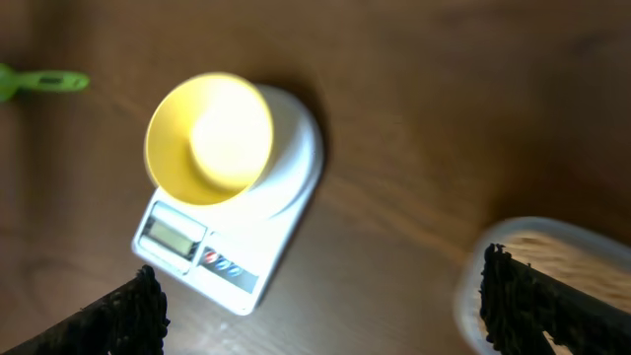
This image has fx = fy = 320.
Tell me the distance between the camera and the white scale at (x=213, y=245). around 32.7 cm
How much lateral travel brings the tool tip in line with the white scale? 10.3 cm left
